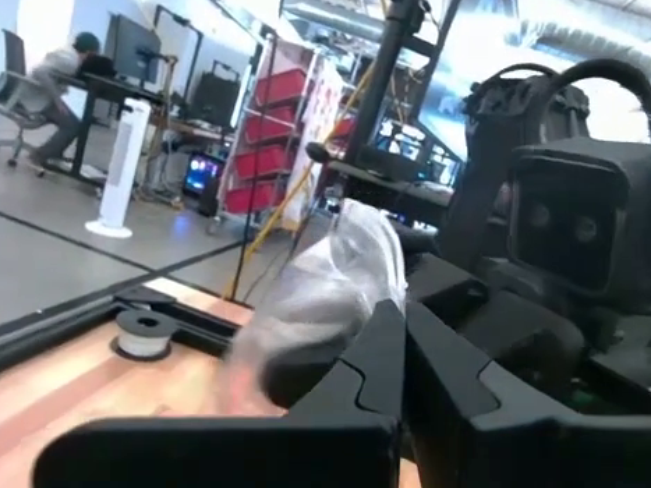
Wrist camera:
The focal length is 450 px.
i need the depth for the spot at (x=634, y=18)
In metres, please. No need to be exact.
Seen from the camera, the spot at (x=634, y=18) lies at a depth of 3.8 m.
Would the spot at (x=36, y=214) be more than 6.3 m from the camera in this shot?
no
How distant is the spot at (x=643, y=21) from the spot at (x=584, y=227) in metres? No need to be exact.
The distance of the spot at (x=584, y=227) from the spot at (x=643, y=21) is about 5.0 m.
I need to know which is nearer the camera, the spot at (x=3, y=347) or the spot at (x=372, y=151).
Comparing how far the spot at (x=3, y=347) and the spot at (x=372, y=151) are from the camera, the nearer is the spot at (x=3, y=347).
